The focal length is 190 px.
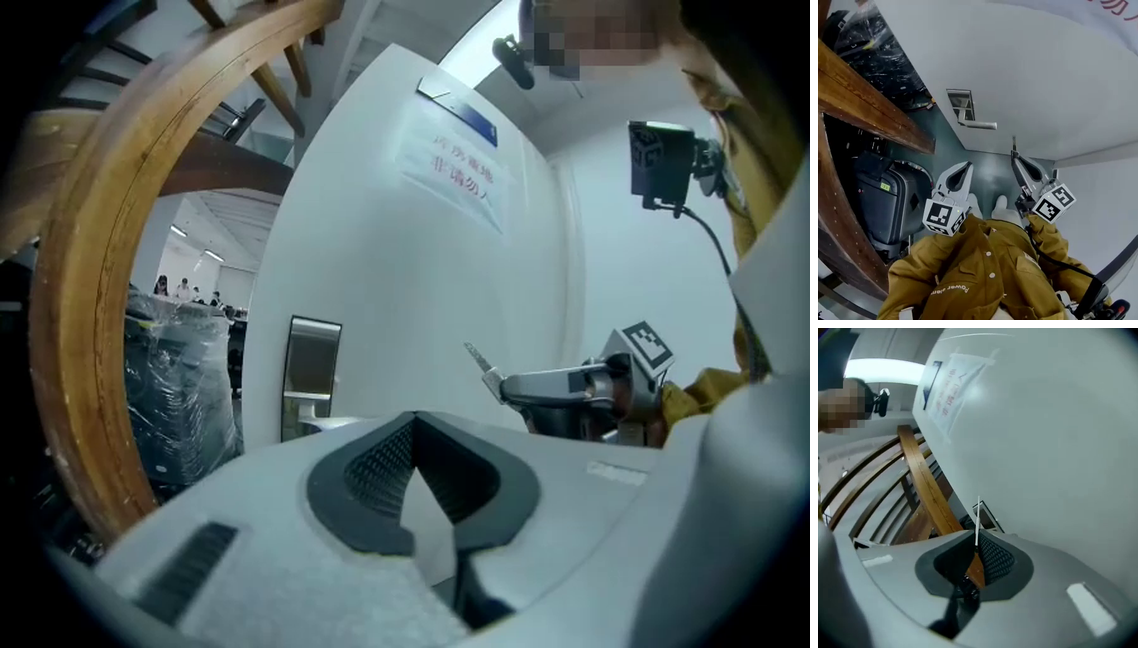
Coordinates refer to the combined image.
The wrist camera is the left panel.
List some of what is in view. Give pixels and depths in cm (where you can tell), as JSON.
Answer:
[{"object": "paper notice", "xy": [455, 157], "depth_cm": 35.4}, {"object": "key", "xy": [482, 362]}, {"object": "lock plate", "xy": [310, 367], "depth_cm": 24.7}]

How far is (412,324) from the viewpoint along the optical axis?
1.057 feet

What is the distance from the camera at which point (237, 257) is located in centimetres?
263.7

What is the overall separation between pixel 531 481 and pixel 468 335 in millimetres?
346

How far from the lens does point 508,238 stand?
44.0 centimetres

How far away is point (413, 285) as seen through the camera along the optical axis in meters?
0.320

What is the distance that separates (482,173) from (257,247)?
3865 mm

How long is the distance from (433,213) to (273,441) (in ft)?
1.554

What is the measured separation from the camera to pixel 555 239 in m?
0.580

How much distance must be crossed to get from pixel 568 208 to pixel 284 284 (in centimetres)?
103.9

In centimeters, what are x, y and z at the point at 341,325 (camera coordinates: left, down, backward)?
(9.6, 0.6, -27.1)

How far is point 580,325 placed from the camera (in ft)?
1.842

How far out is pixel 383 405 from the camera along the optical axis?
0.304 m

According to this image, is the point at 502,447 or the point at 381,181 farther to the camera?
the point at 381,181

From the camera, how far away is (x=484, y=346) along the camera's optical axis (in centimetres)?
40.3

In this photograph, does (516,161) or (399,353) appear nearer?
(399,353)

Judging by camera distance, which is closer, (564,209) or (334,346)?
(334,346)

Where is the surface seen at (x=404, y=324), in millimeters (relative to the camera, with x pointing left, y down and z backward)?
(5, 2, -316)
